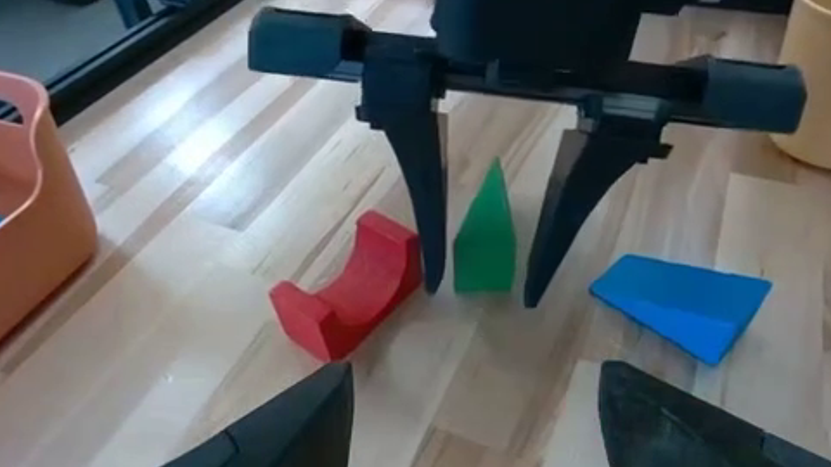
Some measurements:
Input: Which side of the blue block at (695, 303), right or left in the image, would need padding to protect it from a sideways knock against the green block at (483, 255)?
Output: Left.
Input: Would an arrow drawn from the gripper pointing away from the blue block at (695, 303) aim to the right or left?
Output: Left.
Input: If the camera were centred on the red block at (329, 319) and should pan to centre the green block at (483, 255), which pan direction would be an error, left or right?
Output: Left.
